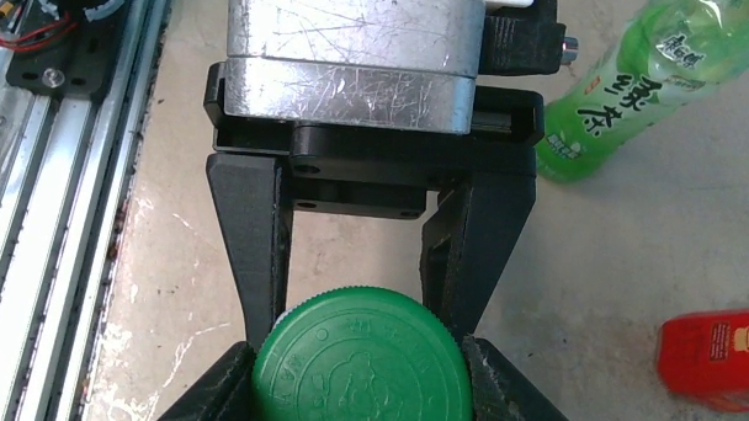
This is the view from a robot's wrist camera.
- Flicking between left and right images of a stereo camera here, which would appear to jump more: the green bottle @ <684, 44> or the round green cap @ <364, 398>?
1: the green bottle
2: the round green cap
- 2
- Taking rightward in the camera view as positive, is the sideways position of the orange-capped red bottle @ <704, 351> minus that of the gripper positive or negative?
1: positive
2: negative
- 1
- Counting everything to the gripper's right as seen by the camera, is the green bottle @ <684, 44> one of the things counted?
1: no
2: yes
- 2
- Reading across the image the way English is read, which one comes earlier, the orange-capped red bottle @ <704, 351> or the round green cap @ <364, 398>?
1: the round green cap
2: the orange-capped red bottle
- 1
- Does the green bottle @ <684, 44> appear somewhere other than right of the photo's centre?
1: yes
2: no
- 2
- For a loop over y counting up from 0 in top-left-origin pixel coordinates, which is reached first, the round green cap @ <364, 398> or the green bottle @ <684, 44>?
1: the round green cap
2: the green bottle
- 2
